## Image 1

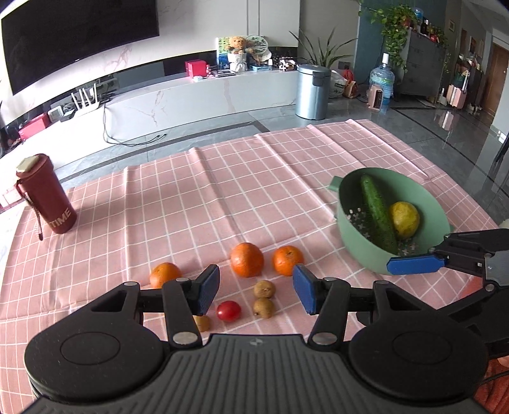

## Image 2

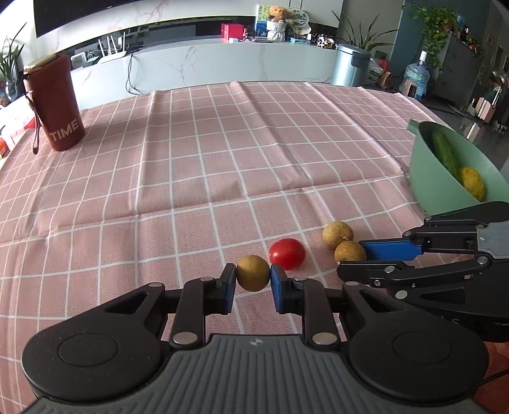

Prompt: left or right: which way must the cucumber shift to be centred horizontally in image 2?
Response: Left.

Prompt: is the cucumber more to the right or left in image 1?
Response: Right.

